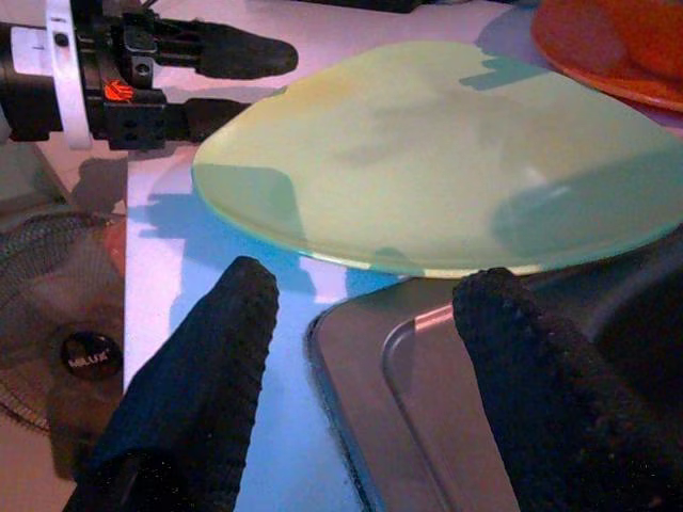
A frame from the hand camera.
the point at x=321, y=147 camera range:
24.0 cm.
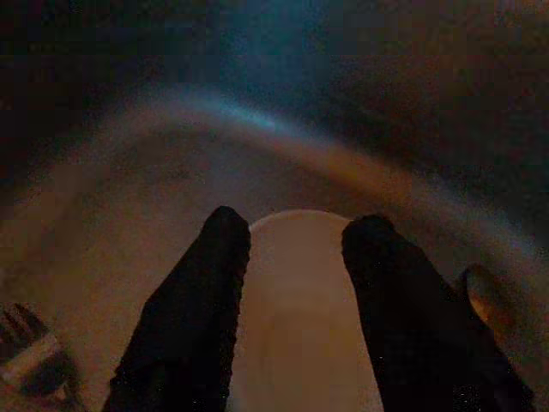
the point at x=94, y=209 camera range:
24.0 cm.
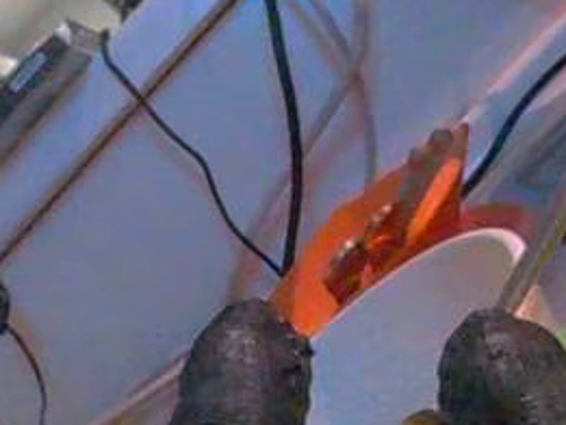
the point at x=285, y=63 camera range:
54.6 cm.
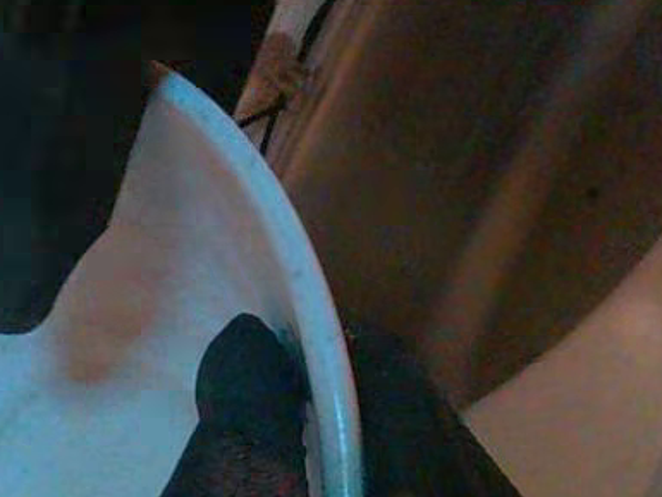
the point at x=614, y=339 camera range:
14.7 cm.
